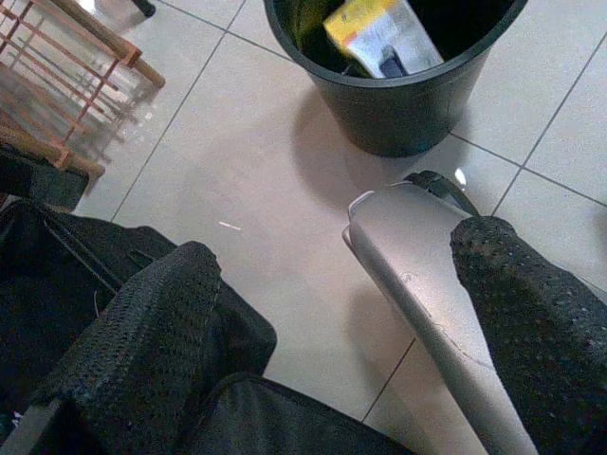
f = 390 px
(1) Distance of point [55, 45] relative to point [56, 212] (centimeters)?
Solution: Estimated: 53.3 cm.
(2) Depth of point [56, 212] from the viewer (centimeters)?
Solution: Estimated at 45.1 cm.
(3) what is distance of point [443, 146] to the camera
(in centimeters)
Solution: Approximately 58.5 cm.
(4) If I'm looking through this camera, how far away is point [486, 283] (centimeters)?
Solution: 8.3 cm or so.
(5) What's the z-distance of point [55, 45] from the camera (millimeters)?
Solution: Looks like 784 mm.
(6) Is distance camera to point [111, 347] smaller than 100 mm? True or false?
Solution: True.
